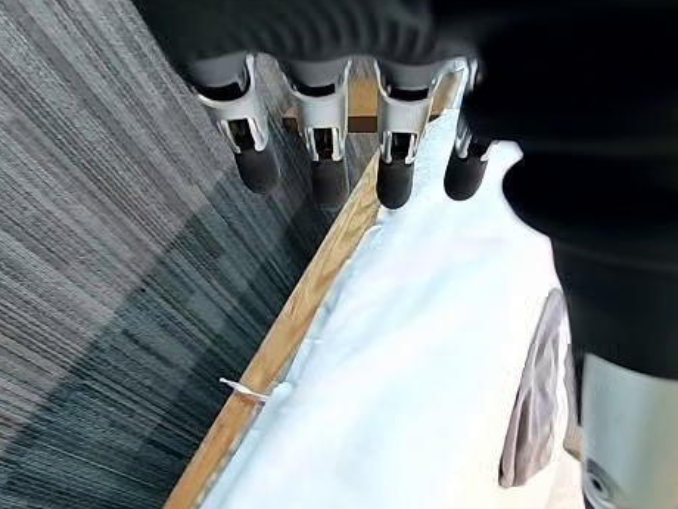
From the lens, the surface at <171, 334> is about 27.3in away.
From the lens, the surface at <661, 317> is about 2.3in away.
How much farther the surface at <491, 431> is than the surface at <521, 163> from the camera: 12.6in.
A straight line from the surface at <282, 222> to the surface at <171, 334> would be 10.7in long.
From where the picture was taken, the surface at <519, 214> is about 2.7in away.
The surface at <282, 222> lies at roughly 33.4in from the camera.
